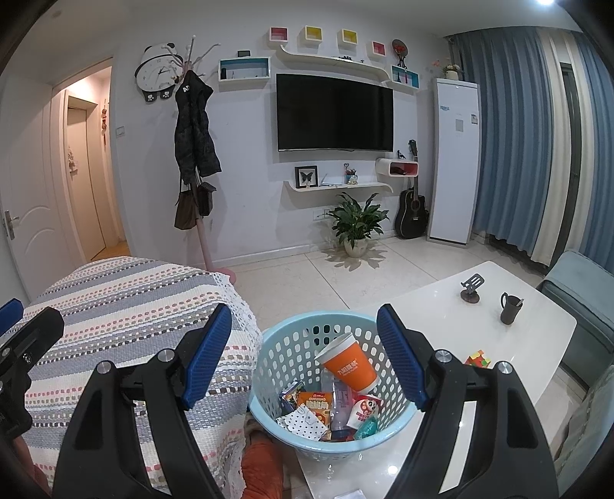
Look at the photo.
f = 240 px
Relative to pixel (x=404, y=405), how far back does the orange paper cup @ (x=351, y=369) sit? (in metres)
0.13 m

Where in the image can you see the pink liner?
can't see any pink liner

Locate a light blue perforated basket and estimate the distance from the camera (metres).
(x=292, y=342), 0.42 m

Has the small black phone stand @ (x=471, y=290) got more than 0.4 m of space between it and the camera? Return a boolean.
true

